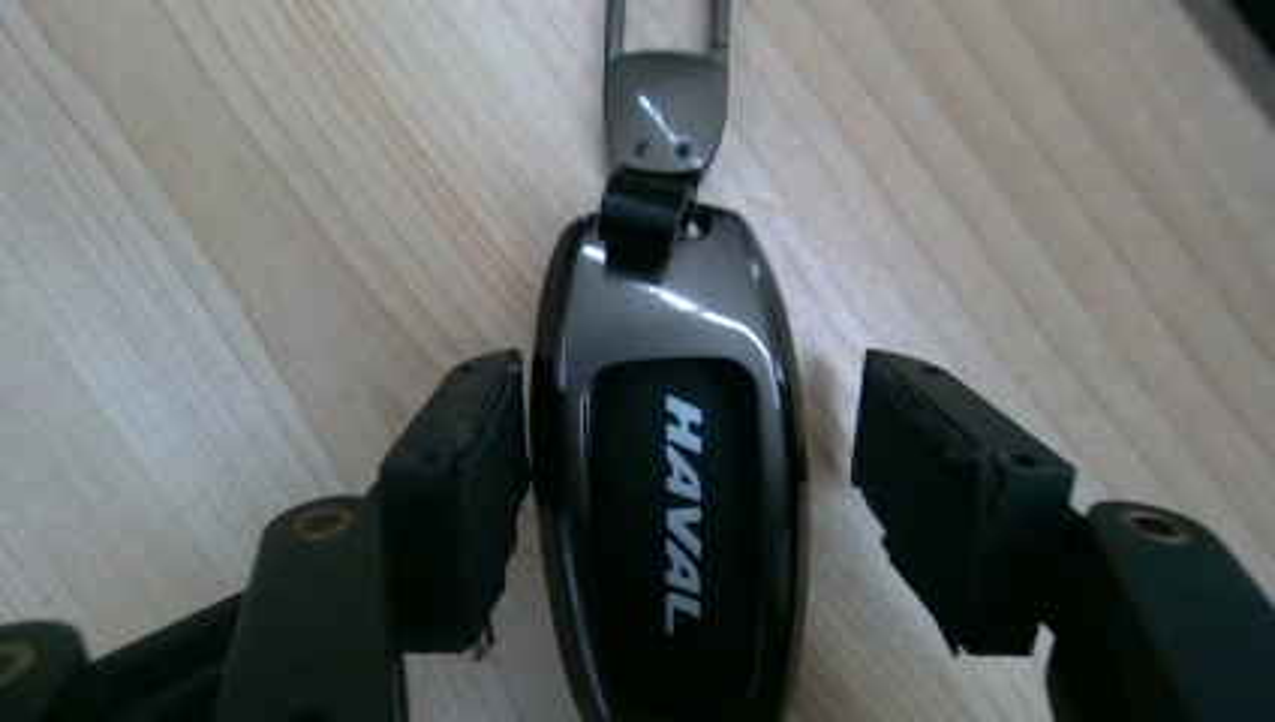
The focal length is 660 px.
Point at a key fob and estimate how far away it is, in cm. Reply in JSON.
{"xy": [666, 413], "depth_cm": 8.3}
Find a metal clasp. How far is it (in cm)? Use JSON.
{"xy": [663, 85], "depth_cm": 10.7}
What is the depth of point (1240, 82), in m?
0.120
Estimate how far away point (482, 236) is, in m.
0.114
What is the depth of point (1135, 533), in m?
0.062
